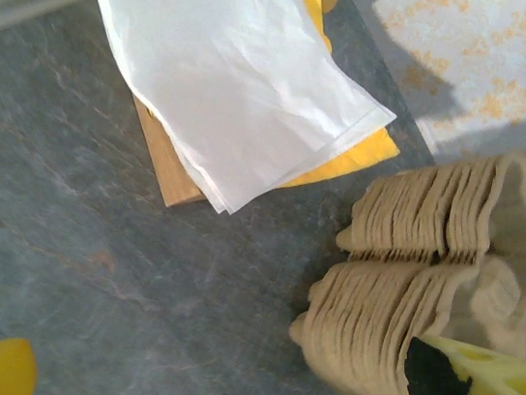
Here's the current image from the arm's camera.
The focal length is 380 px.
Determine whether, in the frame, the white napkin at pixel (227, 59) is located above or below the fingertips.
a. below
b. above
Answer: b. above
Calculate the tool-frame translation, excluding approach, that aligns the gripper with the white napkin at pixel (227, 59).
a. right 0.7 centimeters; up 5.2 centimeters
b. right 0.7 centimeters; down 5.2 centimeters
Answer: a. right 0.7 centimeters; up 5.2 centimeters
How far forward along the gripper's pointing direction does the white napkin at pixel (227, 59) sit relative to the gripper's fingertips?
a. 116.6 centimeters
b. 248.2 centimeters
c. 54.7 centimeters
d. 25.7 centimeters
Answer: d. 25.7 centimeters
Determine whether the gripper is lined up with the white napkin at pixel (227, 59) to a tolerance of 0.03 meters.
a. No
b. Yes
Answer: a. No
